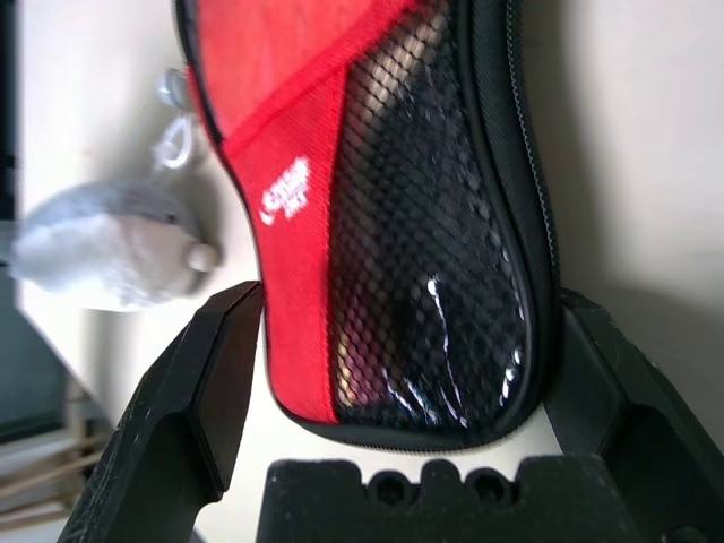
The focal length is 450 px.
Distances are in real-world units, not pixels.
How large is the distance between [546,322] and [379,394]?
4.9cm

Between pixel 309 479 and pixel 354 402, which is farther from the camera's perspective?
pixel 354 402

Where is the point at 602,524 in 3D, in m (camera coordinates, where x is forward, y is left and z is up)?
(0.056, -0.031, -0.032)

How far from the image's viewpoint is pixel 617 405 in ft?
0.25

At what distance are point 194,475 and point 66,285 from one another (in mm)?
185

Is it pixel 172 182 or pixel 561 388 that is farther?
pixel 172 182

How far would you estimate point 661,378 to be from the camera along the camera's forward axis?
78 mm

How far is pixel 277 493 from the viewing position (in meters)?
0.06

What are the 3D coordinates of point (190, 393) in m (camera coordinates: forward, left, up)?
(0.077, 0.029, -0.021)

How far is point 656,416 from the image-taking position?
7.3 centimetres

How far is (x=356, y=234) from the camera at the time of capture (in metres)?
0.12

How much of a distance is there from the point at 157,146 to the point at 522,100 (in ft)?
0.74

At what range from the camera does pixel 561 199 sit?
10.4 centimetres

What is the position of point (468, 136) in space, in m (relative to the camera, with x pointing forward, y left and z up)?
(0.103, -0.027, 0.031)

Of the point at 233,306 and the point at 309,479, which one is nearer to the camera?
the point at 309,479

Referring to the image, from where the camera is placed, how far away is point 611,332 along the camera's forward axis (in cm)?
8.7

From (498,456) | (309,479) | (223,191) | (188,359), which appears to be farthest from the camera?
(223,191)

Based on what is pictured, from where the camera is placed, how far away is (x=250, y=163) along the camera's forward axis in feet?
0.52

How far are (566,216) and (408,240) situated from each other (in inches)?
1.47

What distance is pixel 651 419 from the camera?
7.5 cm

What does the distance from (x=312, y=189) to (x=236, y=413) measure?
6.6 cm

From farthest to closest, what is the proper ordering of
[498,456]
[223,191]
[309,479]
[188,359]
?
[223,191]
[498,456]
[188,359]
[309,479]

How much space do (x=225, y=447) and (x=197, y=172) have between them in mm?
174
